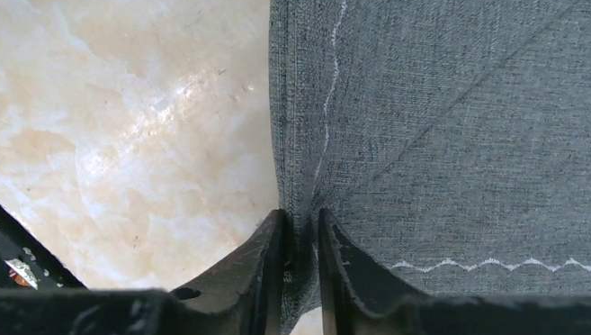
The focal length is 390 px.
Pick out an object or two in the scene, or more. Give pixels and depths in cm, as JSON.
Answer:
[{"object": "napkin", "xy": [488, 97], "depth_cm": 17.6}]

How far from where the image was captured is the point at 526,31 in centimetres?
17.0

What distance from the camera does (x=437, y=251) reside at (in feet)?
0.622

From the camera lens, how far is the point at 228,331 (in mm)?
44

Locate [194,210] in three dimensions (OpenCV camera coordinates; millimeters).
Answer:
(-45, 19, 176)

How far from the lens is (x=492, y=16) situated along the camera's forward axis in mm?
166

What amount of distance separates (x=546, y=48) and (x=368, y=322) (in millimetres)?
185

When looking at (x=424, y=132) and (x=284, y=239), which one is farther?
(x=424, y=132)

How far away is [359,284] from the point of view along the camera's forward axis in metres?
0.079

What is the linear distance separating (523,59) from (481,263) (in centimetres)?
10.0

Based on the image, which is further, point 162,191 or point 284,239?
point 162,191

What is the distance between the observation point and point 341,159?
0.175 meters

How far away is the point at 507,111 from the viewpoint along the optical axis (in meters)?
0.178

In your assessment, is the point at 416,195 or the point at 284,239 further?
the point at 416,195

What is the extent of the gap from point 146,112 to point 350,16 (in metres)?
0.094

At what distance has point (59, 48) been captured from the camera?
0.156 meters

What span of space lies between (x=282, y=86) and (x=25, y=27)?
0.332ft

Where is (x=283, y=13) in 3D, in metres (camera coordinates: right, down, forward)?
(-0.005, -0.062, 0.157)
